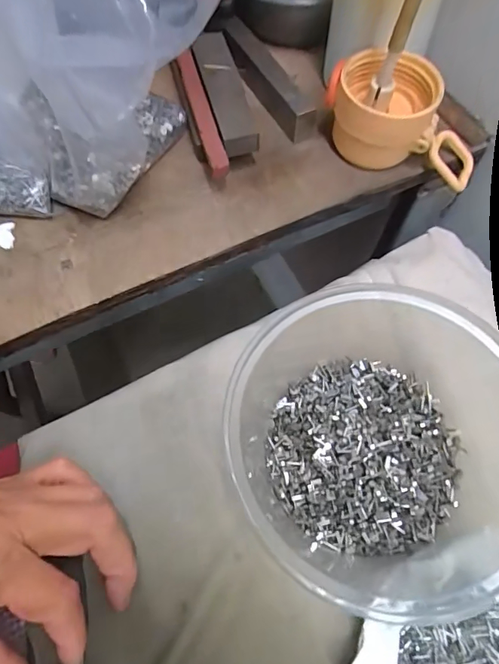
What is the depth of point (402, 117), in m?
0.26
